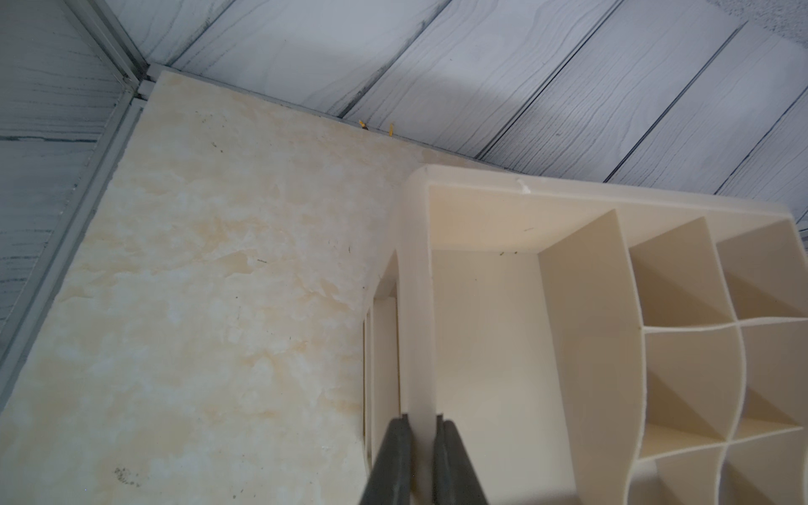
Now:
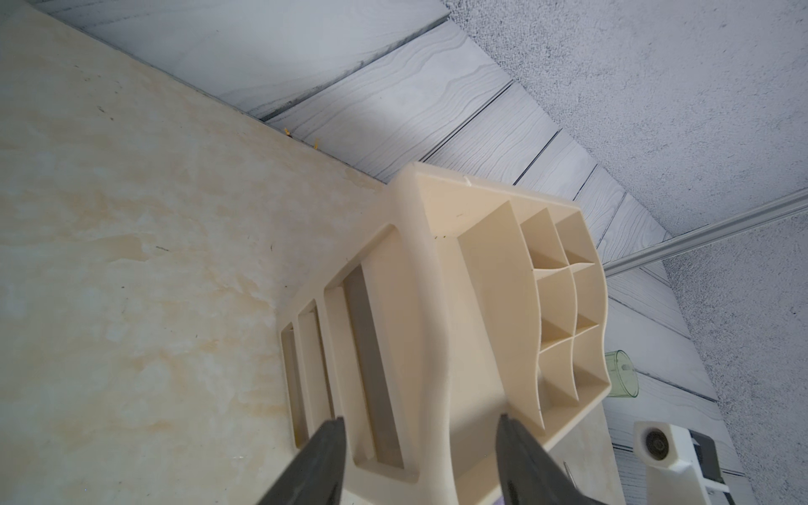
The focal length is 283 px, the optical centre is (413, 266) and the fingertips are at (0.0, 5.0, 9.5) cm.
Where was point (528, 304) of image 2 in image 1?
[626, 382]
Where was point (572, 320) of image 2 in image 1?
[730, 413]
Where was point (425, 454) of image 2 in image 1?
out of view
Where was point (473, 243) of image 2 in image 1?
[556, 267]
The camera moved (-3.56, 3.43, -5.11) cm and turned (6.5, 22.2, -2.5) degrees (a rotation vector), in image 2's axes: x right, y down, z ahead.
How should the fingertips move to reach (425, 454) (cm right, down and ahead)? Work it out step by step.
In image 1: out of view, so can't triangulate
Depth ≈ 12.2 cm
Right of the camera ≈ 0.5 cm
Down from the camera ≈ 7.5 cm
Offset = (right, down, depth) − fingertips = (0.5, 7.5, 12.2) − (0.0, 5.0, 9.5) = (0.5, 2.5, 2.7) cm
Between the fingers? no
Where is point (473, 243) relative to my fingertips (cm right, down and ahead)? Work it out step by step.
In image 1: (556, 267)
Lens distortion: small
Corrected for the turn = (556, 267) rotated by (-6.5, -22.2, 2.5) degrees = (435, 301)
Parallax in y = 301 − 243 = 58 px
Pixels from centre = 301 − 266 = 35 px
Depth = (focal length × move down − pixels from centre × move ahead) ÷ parallax = (283 × 3.43 − 35 × (-5.11)) ÷ 58 = (970.69 − (-178.85)) ÷ 58 = 1149.54 ÷ 58 = 19.8 cm
Right of the camera = (x − centre x) × depth ÷ focal length = (473 − 413) × 19.8 ÷ 283 = 4.2 cm
Down from the camera = (y − centre y) × depth ÷ focal length = (243 − 266) × 19.8 ÷ 283 = -1.6 cm
Offset = (right, down, depth) − fingertips = (4.2, -1.6, 19.8) − (0.0, 5.0, 9.5) = (4.2, -6.6, 10.3) cm
Between the fingers? no
